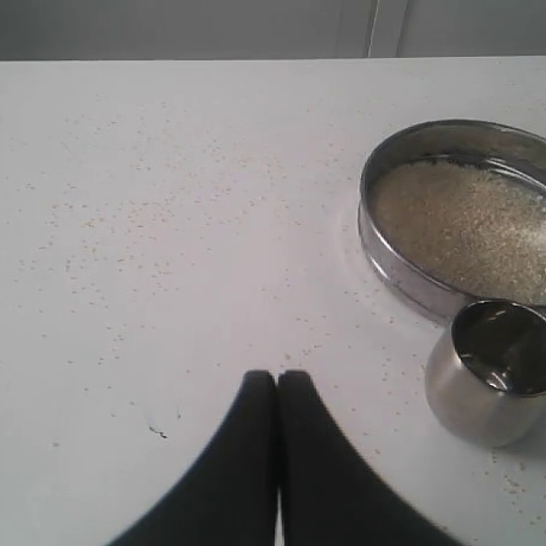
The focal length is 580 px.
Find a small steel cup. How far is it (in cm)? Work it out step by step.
Pixel: (499, 361)
Endpoints: (451, 430), (535, 313)
Apparent span = √((535 − 451)² + (430 − 313)²) = 144 px
Actual span ≈ 8.9 cm
Depth = focal length × actual span ÷ apparent span = 580 × 8.9 ÷ 144 = 35.8 cm
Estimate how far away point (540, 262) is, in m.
0.48
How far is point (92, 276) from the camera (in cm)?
45.7
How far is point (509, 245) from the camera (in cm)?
48.7
